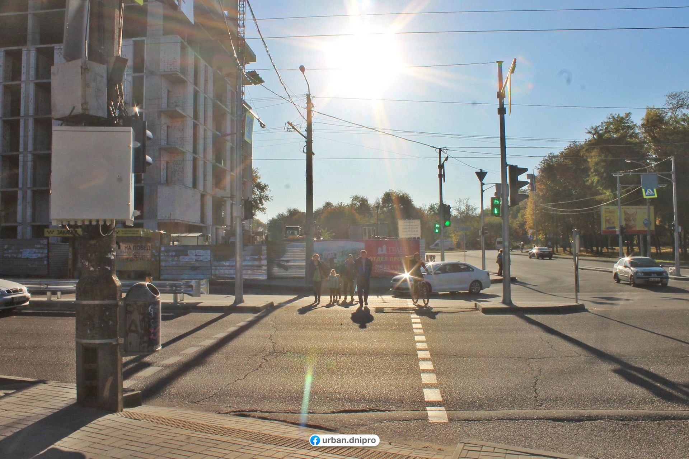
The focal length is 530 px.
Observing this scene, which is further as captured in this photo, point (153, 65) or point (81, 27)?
point (153, 65)

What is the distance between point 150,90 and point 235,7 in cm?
1513

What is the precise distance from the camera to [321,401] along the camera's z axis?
6570mm

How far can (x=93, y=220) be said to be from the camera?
5.06 m

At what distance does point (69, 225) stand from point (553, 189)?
74.1 meters

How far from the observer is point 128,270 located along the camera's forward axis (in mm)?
26875

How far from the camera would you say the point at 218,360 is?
8.77 m

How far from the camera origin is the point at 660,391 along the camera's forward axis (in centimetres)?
691

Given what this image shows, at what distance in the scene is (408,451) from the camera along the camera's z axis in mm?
4723

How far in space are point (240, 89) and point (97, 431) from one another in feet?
48.9

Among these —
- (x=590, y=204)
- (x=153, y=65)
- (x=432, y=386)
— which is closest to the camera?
(x=432, y=386)

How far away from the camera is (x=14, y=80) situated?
42.8 metres

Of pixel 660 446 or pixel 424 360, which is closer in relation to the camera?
pixel 660 446

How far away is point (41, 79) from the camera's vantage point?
136 ft

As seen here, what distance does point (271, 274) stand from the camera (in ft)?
91.1

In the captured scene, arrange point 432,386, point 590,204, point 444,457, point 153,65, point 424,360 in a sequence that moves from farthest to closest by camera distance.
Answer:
point 590,204 → point 153,65 → point 424,360 → point 432,386 → point 444,457

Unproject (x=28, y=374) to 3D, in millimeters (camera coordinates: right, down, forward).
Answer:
(-4571, 2102, 7684)

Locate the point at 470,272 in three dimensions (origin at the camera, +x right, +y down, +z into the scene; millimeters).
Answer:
(5327, 1831, 22469)

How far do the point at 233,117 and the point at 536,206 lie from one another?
148 feet

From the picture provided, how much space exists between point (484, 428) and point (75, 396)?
444 centimetres

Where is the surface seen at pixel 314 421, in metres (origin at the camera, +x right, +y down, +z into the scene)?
(-0.33, 2.11, 5.81)

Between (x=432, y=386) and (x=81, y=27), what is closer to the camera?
(x=81, y=27)

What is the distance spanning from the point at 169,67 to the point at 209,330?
3208 centimetres
